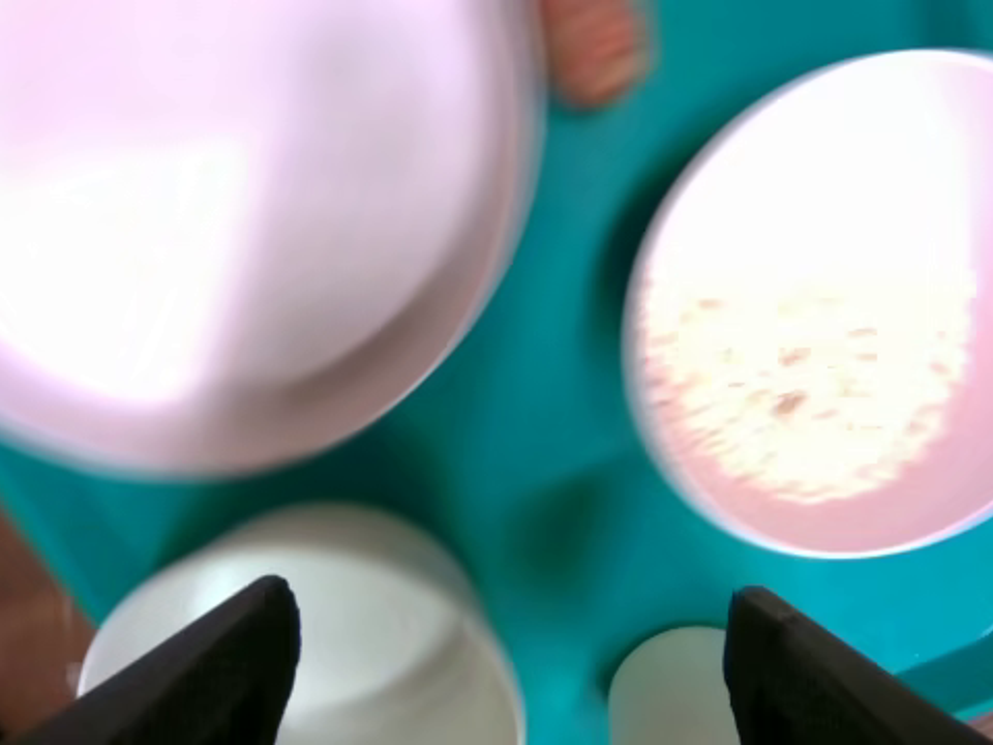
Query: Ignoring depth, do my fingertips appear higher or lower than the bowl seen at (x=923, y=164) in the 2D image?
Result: Lower
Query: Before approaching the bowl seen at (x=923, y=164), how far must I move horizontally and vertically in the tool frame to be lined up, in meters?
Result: Right 0.098 m / up 0.047 m
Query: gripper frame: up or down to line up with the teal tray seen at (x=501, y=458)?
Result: Down
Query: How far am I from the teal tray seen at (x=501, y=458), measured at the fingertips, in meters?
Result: 0.116 m
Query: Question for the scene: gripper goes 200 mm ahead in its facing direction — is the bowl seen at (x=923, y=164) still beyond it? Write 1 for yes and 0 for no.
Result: 0
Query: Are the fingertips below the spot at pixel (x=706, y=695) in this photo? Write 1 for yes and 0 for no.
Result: 0
